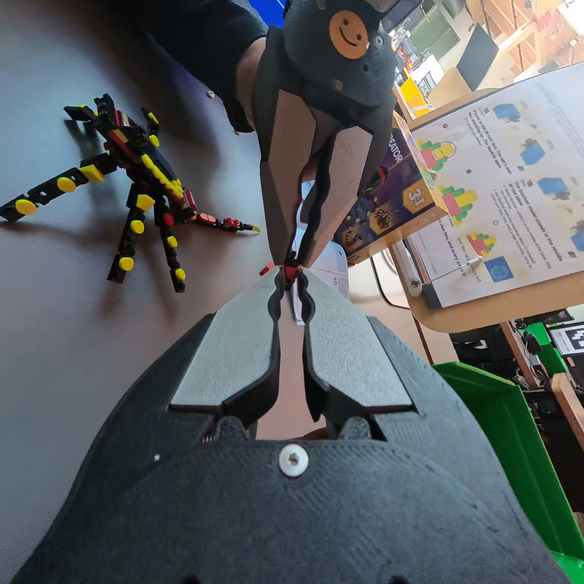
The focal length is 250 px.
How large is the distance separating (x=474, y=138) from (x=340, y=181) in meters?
0.357

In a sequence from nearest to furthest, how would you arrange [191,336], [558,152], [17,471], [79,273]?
[191,336], [17,471], [79,273], [558,152]

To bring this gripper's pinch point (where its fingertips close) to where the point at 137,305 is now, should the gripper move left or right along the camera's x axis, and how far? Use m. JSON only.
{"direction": "left", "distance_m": 0.104}

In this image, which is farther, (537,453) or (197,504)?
(537,453)

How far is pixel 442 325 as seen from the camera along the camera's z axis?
0.338 metres

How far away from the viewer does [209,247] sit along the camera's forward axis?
22.3cm

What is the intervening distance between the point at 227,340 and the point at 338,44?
179 mm

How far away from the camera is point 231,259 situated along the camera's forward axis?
0.771 feet

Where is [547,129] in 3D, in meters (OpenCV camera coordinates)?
(0.353, -0.225, 0.339)

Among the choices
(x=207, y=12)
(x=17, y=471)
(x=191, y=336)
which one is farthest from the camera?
(x=207, y=12)

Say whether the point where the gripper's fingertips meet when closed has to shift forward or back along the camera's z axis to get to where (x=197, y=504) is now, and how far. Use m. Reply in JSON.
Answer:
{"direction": "back", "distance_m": 0.109}

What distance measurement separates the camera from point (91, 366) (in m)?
0.139

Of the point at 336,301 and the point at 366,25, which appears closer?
the point at 336,301

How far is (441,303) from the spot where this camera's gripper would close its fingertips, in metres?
0.281

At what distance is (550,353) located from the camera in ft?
4.805

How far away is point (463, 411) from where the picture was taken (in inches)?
2.48

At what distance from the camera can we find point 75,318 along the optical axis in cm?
14.2

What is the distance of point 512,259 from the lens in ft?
1.061

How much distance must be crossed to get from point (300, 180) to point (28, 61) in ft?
0.727

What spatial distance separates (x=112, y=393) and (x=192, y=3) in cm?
27.9

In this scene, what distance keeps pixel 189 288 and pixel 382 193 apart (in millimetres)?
269

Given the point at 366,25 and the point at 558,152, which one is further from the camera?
the point at 558,152

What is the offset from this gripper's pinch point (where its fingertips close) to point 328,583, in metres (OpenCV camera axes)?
(0.006, 0.057, -0.116)

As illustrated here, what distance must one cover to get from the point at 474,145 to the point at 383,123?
1.022ft

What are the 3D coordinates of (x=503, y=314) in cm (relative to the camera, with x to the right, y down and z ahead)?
(27.5, 3.0, 31.8)

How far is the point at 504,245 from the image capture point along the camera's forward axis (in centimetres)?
32.9

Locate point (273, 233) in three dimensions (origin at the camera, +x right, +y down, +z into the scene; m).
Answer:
(-0.011, -0.036, 0.150)
